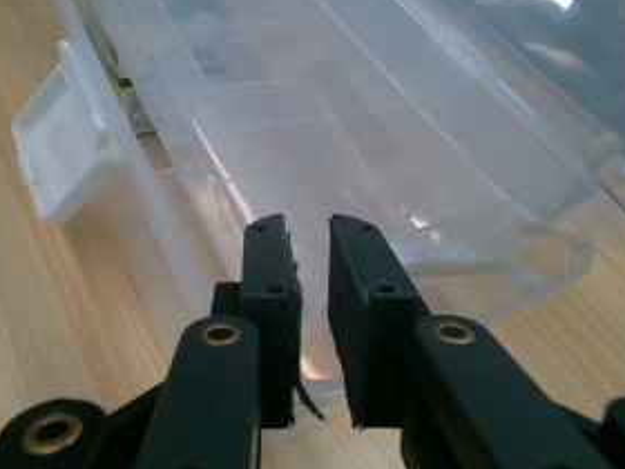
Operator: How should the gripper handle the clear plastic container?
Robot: Grip it gently by a firm edge and avoid squeezing hard, since thin plastic can bend or crack.
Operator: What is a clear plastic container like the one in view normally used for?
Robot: It is normally used for storing and organising items.
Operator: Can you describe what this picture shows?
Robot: A black two-fingered gripper points towards a clear plastic container with a white side clip, resting on a light wood-grain surface.
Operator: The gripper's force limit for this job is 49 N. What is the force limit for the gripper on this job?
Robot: The gripper's force limit is 49 N.
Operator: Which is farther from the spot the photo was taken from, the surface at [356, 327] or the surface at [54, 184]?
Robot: The surface at [54, 184].
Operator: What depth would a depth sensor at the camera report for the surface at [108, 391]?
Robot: 8.7 inches.
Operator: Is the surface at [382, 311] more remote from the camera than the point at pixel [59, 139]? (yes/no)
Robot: No.
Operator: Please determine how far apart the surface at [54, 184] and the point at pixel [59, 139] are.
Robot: 1.0 inches.
